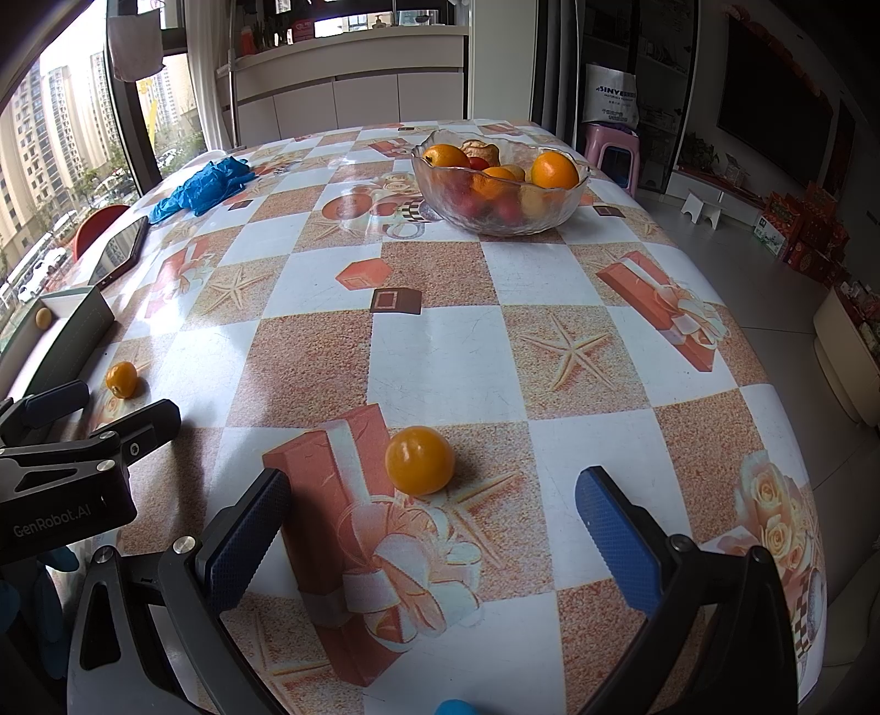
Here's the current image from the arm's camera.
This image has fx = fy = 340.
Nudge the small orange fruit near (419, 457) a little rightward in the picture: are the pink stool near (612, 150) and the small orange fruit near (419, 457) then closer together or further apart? closer together
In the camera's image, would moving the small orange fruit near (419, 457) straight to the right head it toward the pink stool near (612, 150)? yes
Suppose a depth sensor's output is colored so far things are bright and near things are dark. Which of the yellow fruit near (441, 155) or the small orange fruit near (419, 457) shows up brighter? the yellow fruit
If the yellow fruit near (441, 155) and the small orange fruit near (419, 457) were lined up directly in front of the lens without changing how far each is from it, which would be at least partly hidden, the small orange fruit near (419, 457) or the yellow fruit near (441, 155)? the yellow fruit
